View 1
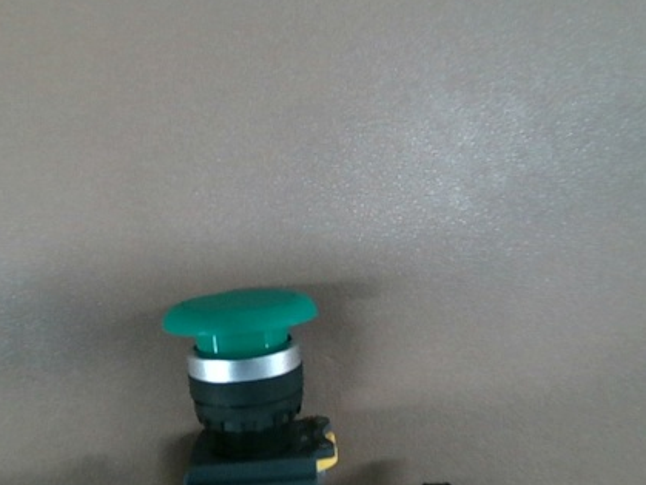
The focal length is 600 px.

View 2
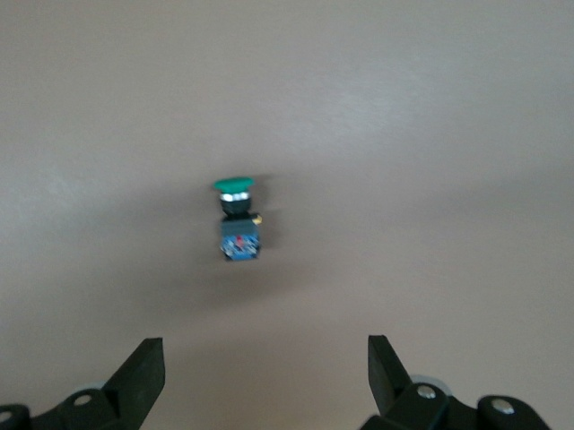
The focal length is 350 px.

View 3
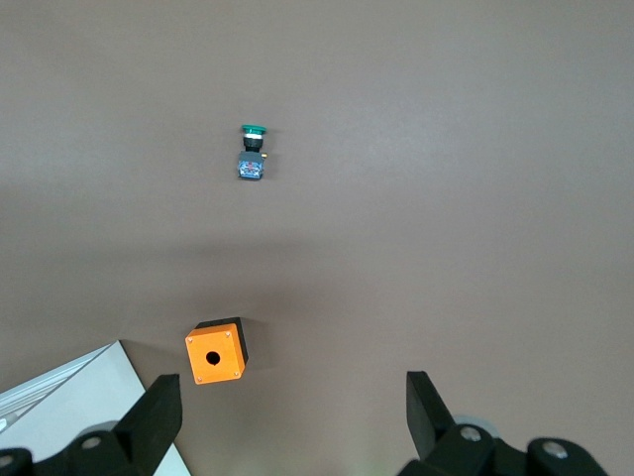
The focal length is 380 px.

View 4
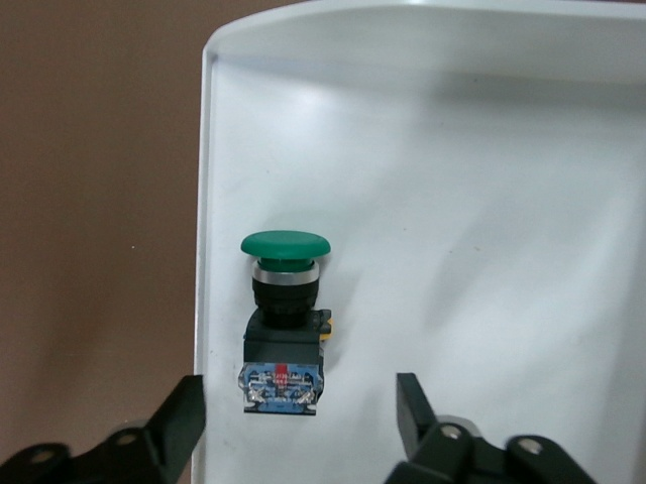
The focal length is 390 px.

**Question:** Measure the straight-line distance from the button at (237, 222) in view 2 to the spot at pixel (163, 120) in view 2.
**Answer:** 12.4 centimeters

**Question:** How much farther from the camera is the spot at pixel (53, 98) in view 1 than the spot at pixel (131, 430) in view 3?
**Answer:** 5.3 centimeters

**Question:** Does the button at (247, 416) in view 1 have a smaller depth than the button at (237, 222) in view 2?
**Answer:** yes

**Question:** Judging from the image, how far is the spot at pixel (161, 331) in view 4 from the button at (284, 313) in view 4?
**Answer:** 14.9 centimeters

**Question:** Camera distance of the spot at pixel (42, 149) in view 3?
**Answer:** 60.0 centimeters

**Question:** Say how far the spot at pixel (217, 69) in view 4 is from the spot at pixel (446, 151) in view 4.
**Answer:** 11.8 centimeters

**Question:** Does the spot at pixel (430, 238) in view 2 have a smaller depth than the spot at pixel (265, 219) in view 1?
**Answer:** no

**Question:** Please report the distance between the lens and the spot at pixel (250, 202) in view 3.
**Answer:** 60.8 centimeters

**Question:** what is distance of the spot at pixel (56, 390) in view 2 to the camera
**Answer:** 40.2 centimeters

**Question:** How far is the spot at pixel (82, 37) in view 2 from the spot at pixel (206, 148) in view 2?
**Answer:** 15.5 centimeters

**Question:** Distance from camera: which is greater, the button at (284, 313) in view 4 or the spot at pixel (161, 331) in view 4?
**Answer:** the spot at pixel (161, 331) in view 4

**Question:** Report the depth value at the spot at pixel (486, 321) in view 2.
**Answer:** 38.0 centimeters

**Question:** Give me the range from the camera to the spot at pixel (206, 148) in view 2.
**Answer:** 34.6 centimeters

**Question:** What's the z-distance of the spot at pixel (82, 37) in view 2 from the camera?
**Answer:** 32.6 centimeters

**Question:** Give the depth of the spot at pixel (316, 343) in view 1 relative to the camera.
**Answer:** 16.8 centimeters

